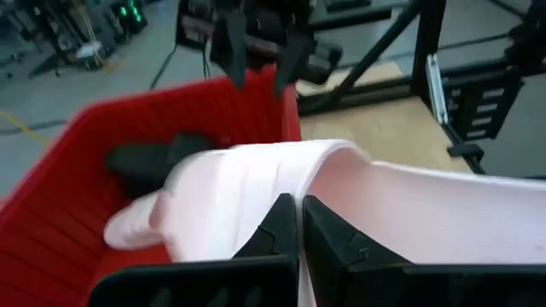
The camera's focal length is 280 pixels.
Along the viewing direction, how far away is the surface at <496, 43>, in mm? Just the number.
2318
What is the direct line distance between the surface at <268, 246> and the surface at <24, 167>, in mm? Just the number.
3248
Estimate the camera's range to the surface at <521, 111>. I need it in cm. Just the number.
178.0
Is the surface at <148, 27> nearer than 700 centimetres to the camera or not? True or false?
true
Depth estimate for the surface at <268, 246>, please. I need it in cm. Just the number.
6.6
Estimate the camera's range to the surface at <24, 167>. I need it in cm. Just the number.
242.7
